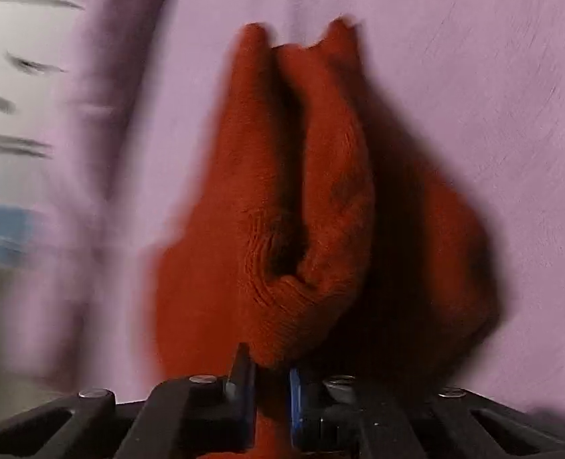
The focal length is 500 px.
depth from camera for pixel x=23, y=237 About 99 in
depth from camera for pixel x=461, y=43 About 6 in
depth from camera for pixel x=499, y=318 About 5 in
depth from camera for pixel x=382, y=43 About 8 in
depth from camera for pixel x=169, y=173 About 21 in
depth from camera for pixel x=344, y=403 About 4 in
